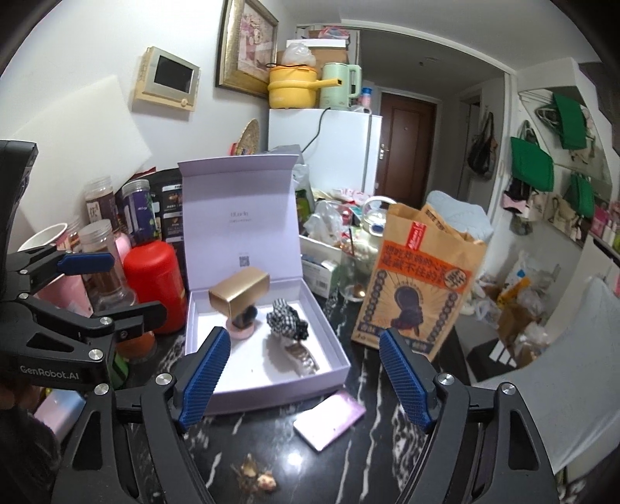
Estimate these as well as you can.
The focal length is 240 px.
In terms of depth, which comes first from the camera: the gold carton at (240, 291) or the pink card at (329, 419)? The pink card
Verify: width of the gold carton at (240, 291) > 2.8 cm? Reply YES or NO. YES
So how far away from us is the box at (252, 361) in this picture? Roughly 35.6 cm
